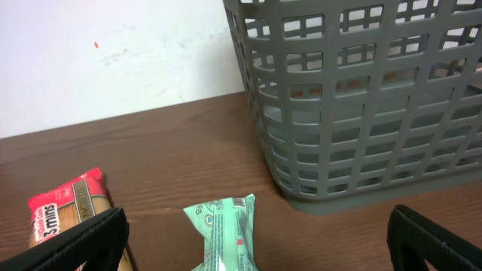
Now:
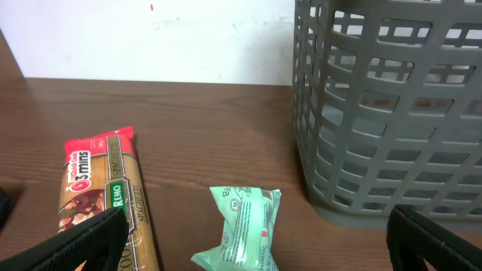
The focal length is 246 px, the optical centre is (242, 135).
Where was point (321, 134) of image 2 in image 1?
[271, 133]
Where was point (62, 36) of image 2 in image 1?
[9, 92]
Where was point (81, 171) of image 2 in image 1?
[49, 225]
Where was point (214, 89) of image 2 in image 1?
[177, 110]
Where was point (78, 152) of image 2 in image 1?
[44, 207]
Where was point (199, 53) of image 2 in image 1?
[155, 78]
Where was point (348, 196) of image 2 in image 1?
[311, 184]
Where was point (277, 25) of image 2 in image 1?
[223, 36]
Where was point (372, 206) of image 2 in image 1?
[337, 188]
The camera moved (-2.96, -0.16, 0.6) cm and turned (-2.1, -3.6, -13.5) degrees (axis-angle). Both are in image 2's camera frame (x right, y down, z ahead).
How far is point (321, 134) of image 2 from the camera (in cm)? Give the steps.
In image 1: (271, 133)
Lens distortion: small
Corrected for the turn = (271, 133) rotated by (2.1, 3.6, 13.5) degrees = (287, 133)
Parallax in x = 287 − 321 = -34 px
Pixels from centre = 287 − 242 = 45 px
Depth = (focal length × move right − pixels from centre × move ahead) ÷ parallax = (246 × (-2.96) − 45 × 0.6) ÷ (-34) = (-728.16 − 27) ÷ (-34) = -755.16 ÷ (-34) = 22.2 cm
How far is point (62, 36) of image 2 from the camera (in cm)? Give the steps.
In image 1: (9, 92)
Lens distortion: small
Corrected for the turn = (9, 92) rotated by (2.1, 3.6, 13.5) degrees = (51, 36)
Parallax in x = 51 − 62 = -11 px
Pixels from centre = 51 − 242 = -191 px
Depth = (focal length × move right − pixels from centre × move ahead) ÷ parallax = (246 × (-2.96) − (-191) × 0.6) ÷ (-11) = (-728.16 − (-114.6)) ÷ (-11) = -613.56 ÷ (-11) = 55.8 cm
